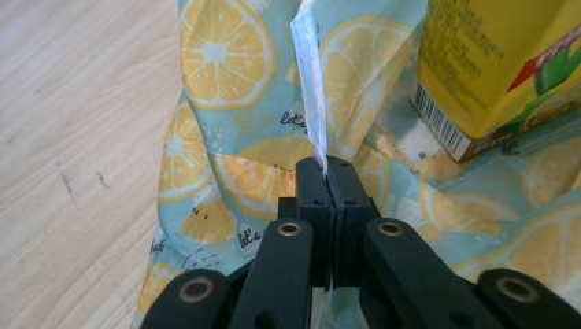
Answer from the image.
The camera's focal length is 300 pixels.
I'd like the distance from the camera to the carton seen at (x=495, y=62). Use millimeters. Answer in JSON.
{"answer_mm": 92}
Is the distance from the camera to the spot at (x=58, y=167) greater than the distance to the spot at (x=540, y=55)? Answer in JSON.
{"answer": true}
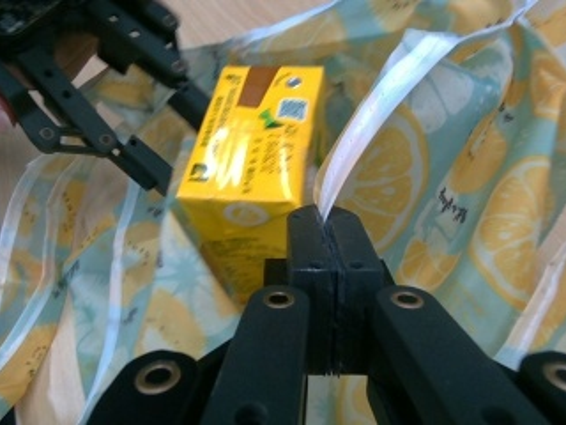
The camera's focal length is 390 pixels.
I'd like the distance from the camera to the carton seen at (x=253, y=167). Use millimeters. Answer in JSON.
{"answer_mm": 127}
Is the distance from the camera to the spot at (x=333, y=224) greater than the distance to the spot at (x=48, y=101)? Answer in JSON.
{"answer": false}
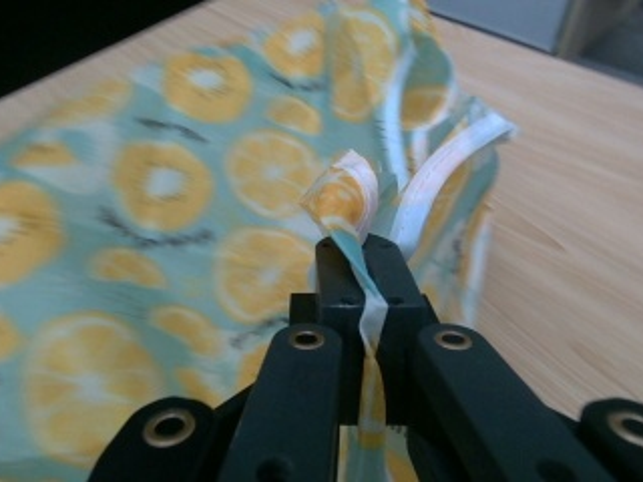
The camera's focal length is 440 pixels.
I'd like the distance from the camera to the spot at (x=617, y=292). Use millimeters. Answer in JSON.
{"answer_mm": 246}
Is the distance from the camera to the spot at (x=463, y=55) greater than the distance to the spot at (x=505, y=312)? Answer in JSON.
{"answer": true}
